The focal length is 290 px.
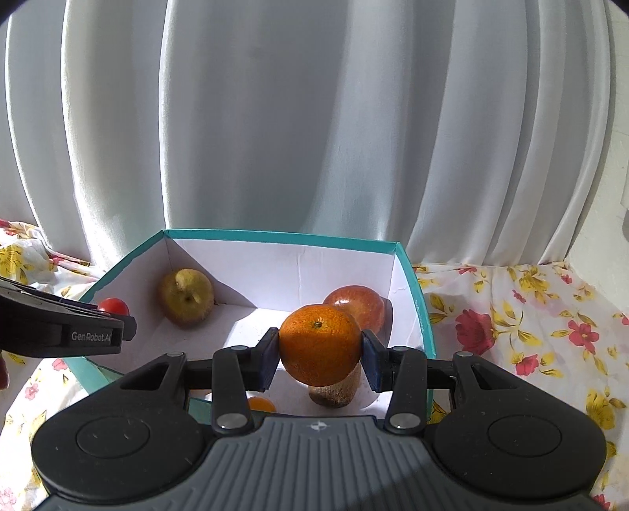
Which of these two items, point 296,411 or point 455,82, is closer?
point 296,411

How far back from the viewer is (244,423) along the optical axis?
0.055m

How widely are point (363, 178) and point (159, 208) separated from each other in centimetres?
27.3

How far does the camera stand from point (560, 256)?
455mm

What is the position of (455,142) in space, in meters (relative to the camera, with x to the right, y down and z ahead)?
(0.179, -0.160, 0.329)

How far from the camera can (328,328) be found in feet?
0.400

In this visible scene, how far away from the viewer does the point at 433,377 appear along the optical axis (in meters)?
0.084

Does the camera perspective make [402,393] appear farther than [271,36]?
No

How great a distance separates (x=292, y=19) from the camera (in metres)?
0.244

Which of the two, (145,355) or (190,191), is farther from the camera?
(190,191)

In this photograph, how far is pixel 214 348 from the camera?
304 mm

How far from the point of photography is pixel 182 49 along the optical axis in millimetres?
227

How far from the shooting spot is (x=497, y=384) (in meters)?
0.068

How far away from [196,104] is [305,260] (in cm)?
21.9

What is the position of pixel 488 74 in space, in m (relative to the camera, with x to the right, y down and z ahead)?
(0.219, -0.245, 0.269)

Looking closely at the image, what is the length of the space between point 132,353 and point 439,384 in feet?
1.049

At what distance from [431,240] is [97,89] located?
51.3 centimetres

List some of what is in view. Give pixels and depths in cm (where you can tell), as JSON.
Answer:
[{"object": "box", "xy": [283, 236], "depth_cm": 31.0}, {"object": "kiwi", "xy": [334, 388]}, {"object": "orange", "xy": [319, 344], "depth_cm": 11.9}]
